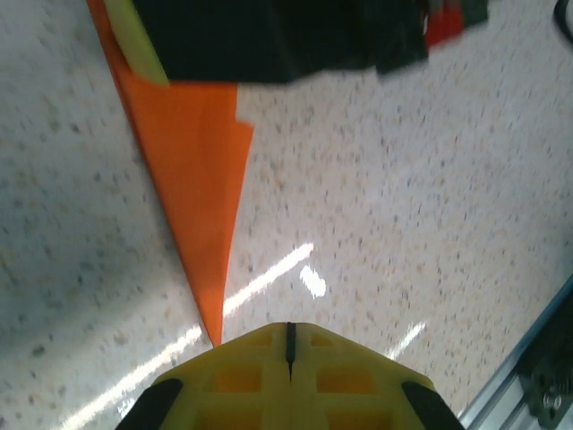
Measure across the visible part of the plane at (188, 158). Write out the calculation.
True size ≈ 4.3 cm
Endpoints: (149, 173), (252, 136)
Apparent size = √((252 - 149)² + (173 - 136)²) = 109 px
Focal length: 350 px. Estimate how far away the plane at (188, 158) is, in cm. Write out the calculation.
Depth = focal length · true size / apparent size = 350 · 4.3 / 109 = 13.8 cm
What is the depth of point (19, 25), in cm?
10.4
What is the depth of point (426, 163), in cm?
19.3
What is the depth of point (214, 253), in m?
0.138
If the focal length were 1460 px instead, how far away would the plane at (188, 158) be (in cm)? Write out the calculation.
Depth = focal length · true size / apparent size = 1460 · 4.3 / 109 = 57.6 cm
